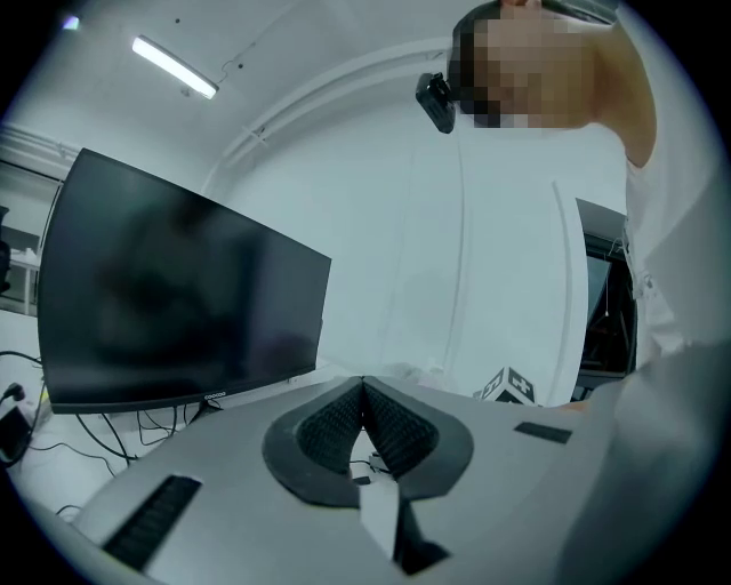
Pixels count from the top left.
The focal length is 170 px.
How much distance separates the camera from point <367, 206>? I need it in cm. Approximately 97.7 centimetres
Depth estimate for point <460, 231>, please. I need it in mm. Approximately 720 millimetres
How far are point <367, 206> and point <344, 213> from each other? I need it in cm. Approximately 16.3 centimetres
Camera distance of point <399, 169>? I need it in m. Approximately 0.911 metres
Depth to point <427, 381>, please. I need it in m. Approximately 0.477 metres
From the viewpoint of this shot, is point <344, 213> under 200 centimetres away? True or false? True
